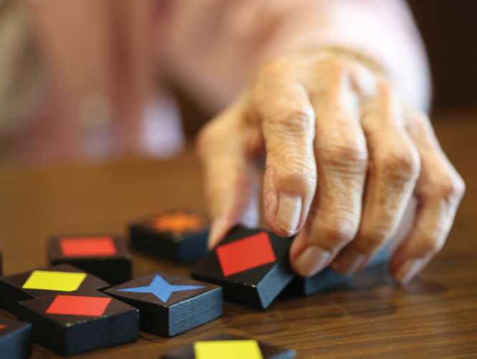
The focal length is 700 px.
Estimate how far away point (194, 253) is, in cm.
25.2
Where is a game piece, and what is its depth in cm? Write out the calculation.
Pixel: (79, 321)
Edges: (19, 318), (138, 324)
Apparent size = sqrt((138 - 19)^2 + (324 - 318)^2) = 119 px
True size ≈ 3.0 cm
Depth = focal length * true size / apparent size = 700 * 3.0 / 119 = 17.6 cm
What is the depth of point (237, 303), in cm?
20.5
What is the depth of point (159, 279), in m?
0.20
